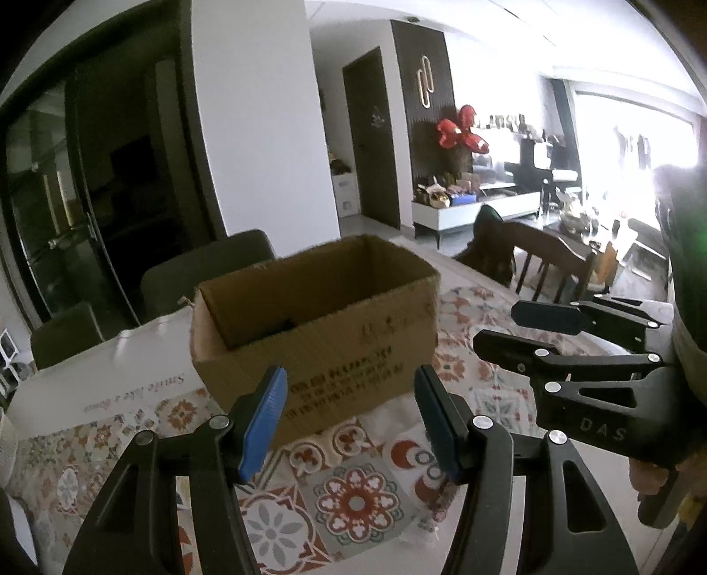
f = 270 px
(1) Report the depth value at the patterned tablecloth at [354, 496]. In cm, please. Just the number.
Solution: 21.4
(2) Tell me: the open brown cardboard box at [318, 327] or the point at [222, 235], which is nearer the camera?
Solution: open brown cardboard box at [318, 327]
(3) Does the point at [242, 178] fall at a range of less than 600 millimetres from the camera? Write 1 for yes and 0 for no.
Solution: 0
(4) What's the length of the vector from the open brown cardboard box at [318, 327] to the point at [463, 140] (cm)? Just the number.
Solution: 274.1
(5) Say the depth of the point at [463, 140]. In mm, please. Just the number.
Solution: 2148
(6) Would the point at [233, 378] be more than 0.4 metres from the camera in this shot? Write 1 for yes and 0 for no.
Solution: 0
